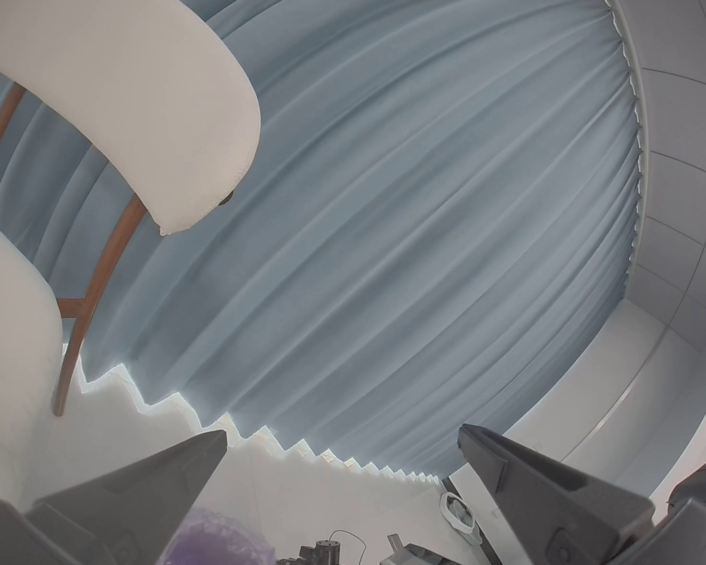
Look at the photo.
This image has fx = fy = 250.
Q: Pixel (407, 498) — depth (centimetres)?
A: 131.5 cm
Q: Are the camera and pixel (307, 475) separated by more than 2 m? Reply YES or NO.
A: NO
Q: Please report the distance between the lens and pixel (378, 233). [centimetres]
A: 65.3 cm
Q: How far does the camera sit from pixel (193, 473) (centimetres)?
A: 5.9 cm
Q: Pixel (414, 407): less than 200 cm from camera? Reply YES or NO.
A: YES
